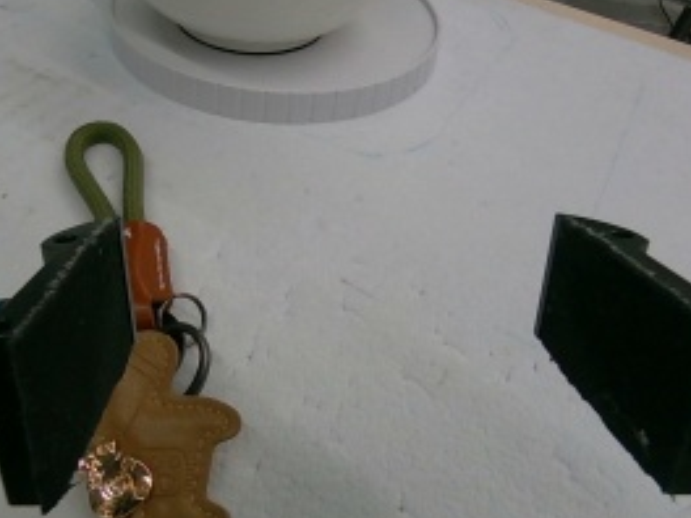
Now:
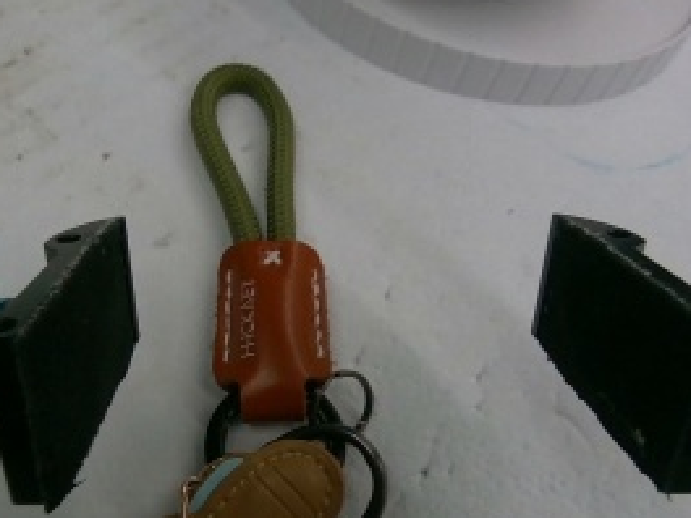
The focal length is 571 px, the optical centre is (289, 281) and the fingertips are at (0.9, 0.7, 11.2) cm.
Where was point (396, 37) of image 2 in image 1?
[213, 90]
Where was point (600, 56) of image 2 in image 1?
[366, 80]
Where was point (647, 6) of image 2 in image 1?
[398, 43]
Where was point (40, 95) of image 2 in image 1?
out of view
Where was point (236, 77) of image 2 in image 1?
[99, 130]
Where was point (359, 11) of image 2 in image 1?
[184, 76]
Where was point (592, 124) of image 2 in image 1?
[367, 128]
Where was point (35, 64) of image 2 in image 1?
out of view
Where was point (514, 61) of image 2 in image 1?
[297, 92]
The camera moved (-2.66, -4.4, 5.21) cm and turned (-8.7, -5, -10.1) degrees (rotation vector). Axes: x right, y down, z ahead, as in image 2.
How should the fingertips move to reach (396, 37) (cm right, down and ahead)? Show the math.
Same point in image 1: (213, 90)
Lens distortion: small
Corrected for the turn = (213, 90) rotated by (8.7, 5, 10.1) degrees = (304, -17)
Parallax in x = 304 − 396 = -92 px
Pixels from centre = 304 − 289 = 15 px
Depth = (focal length × move right − pixels from centre × move ahead) / parallax = (571 × (-2.66) − 15 × 5.21) / (-92) = (-1518.86 − 78.15) / (-92) = -1597.01 / (-92) = 17.4 cm
Right of the camera = (x − centre x) × depth / focal length = (396 − 289) × 17.4 / 571 = 3.3 cm
Down from the camera = (y − centre y) × depth / focal length = (37 − 281) × 17.4 / 571 = -7.4 cm
Offset = (right, down, depth) − fingertips = (3.3, -7.4, 17.4) − (0.9, 0.7, 11.2) = (2.4, -8.1, 6.2) cm
Between the fingers? no
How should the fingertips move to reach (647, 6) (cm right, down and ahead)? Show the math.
Same point in image 1: (398, 43)
Lens distortion: small
Corrected for the turn = (398, 43) rotated by (8.7, 5, 10.1) degrees = (514, -43)
Parallax in x = 514 − 647 = -133 px
Pixels from centre = 514 − 289 = 225 px
Depth = (focal length × move right − pixels from centre × move ahead) / parallax = (571 × (-2.66) − 225 × 5.21) / (-133) = (-1518.86 − 1172.25) / (-133) = -2691.11 / (-133) = 20.2 cm
Right of the camera ≈ 12.8 cm
Down from the camera ≈ -9.9 cm
Offset = (right, down, depth) − fingertips = (12.8, -9.9, 20.2) − (0.9, 0.7, 11.2) = (11.9, -10.6, 9.0) cm
Between the fingers? no
